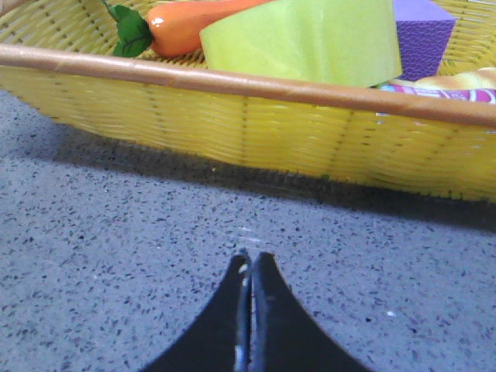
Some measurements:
Is the gap between the fingertips and the yellow basket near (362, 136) smaller than 70mm? Return a boolean.
Answer: false
How far to the side of the end effector does the orange carrot lie in mm?
Answer: left: 58
If the end effector should aim straight at the purple block, what in-plane move is needed in mm?
Answer: right: 129; up: 77
Up or down, and how much, to bring the fingers in line with the orange carrot in the wrist camera picture in mm?
Answer: up: 80
